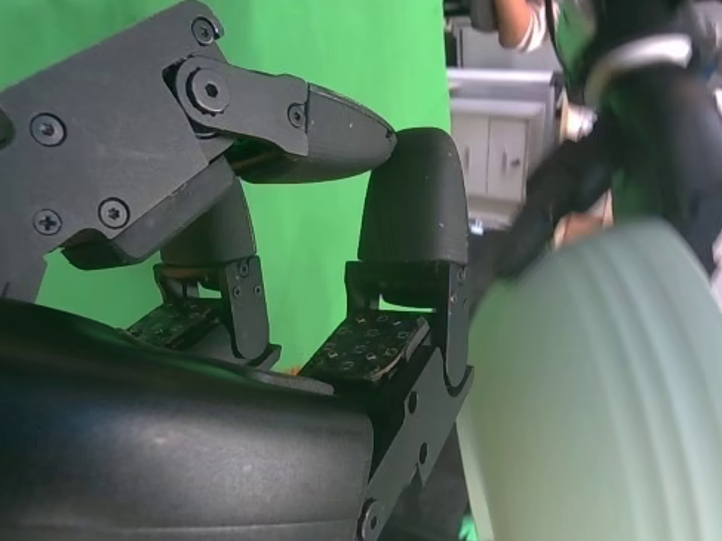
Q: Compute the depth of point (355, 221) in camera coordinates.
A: 0.581 m from the camera.
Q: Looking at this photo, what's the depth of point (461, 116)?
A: I'd say 2.418 m.
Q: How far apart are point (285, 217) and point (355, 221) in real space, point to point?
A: Estimated: 0.134 m.
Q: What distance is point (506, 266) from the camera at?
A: 0.260 m from the camera.
